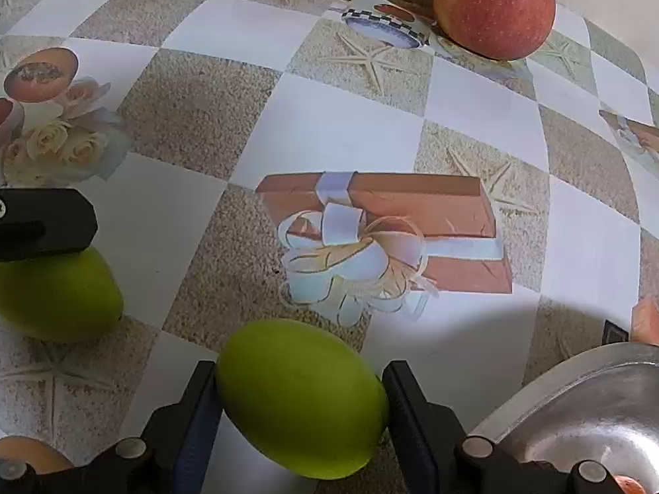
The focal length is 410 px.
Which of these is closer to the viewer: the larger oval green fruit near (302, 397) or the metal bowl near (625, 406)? Comparing the larger oval green fruit near (302, 397) with the metal bowl near (625, 406), the nearer to the camera is the larger oval green fruit.
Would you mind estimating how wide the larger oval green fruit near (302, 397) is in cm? The true width of the larger oval green fruit near (302, 397) is 4.9 centimetres.
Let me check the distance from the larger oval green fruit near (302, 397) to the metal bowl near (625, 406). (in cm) As the crow flies, the larger oval green fruit near (302, 397) to the metal bowl near (625, 406) is 14.0 centimetres.
